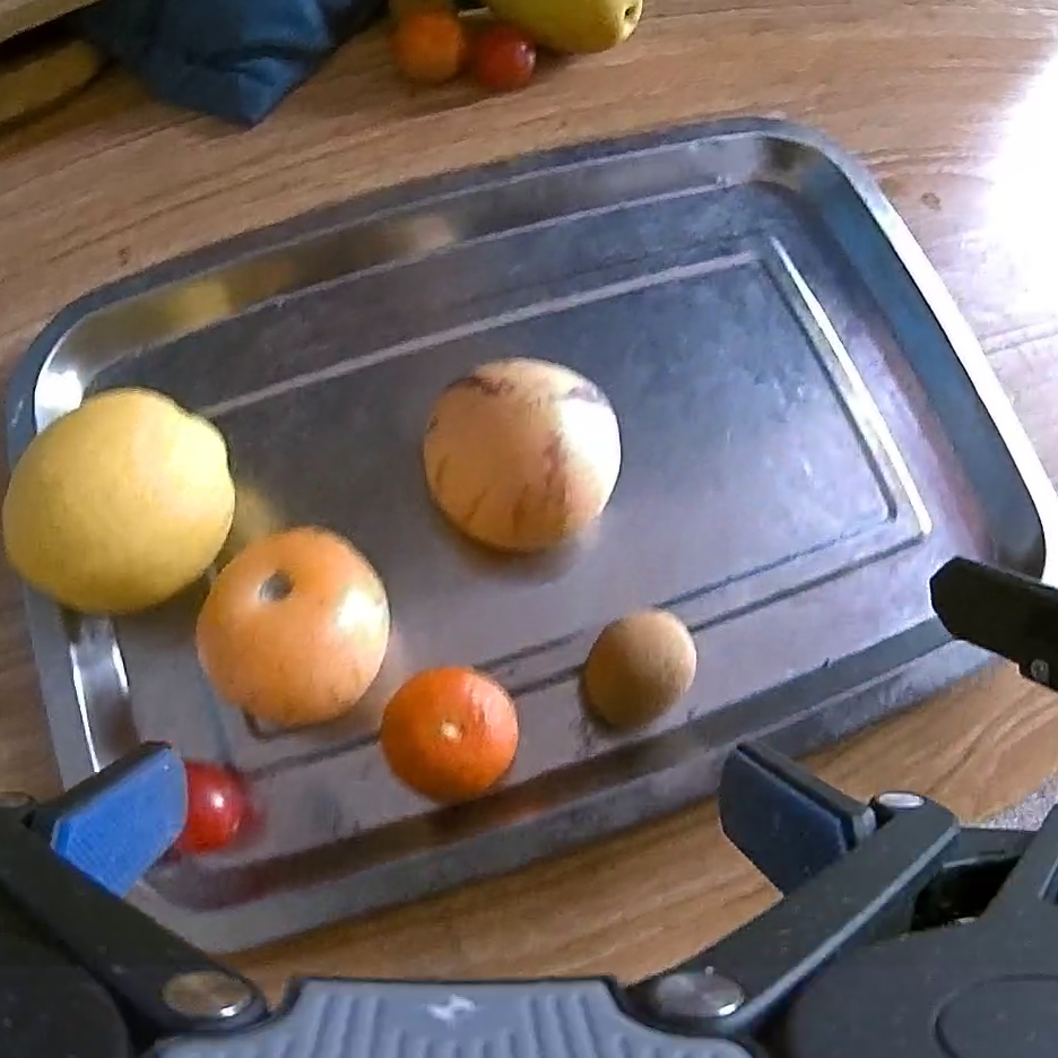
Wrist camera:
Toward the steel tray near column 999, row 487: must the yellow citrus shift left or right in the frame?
Right.
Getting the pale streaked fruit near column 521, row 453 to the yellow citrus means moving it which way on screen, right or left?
Left.
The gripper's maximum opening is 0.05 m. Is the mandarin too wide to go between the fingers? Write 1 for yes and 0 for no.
0
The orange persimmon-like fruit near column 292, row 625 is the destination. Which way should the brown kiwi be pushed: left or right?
Left.
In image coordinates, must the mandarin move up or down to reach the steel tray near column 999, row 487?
Up.
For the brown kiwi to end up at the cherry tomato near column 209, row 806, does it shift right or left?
Left.
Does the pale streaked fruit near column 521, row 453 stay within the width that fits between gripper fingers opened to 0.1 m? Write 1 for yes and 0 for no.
1
